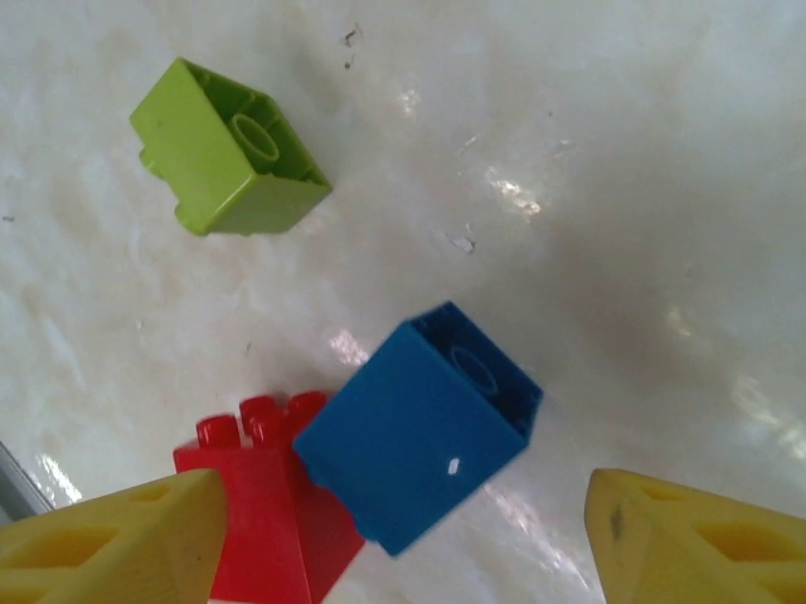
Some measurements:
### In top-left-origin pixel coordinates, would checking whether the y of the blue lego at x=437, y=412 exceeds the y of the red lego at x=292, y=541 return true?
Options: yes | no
no

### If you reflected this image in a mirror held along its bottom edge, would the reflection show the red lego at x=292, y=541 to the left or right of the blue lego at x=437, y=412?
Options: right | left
left

